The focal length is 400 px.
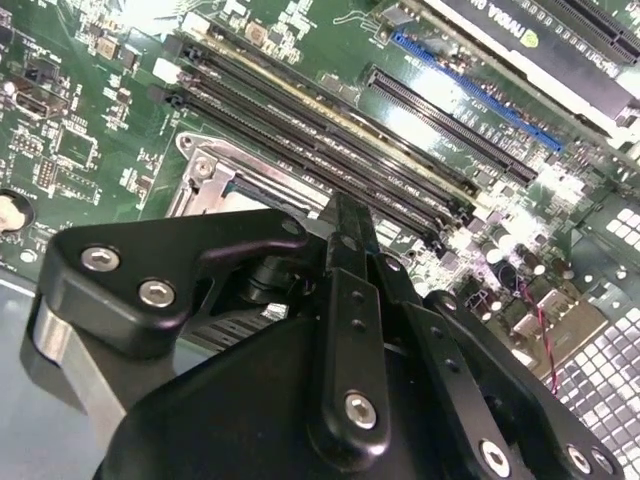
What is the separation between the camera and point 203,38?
0.154m

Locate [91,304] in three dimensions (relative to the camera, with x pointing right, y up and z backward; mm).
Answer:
(-38, -11, -65)

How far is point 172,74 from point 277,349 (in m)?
0.130

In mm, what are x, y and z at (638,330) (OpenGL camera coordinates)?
(148, -43, -181)

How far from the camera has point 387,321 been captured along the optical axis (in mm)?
106

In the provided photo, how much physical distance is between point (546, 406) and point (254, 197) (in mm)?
147

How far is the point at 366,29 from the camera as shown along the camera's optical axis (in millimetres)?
165

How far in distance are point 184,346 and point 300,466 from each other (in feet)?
0.678

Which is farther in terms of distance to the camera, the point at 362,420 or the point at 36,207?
the point at 36,207

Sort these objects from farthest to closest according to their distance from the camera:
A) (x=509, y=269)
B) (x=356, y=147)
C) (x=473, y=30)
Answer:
(x=509, y=269), (x=356, y=147), (x=473, y=30)

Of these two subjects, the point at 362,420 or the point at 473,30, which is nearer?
the point at 362,420

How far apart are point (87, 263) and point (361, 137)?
0.140 m

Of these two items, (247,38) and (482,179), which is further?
(482,179)

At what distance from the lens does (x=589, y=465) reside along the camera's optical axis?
7.7 centimetres

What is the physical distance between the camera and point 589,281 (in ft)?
0.652

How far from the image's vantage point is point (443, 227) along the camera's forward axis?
19.3cm

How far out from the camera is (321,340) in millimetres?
78

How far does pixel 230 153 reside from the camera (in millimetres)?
189

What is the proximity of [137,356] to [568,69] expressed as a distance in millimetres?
125

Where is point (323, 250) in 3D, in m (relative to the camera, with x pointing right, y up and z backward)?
(0.002, -0.004, -0.120)

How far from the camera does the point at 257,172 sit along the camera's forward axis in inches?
7.55

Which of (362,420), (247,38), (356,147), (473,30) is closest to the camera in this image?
(362,420)

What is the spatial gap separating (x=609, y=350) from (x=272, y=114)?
0.679 ft
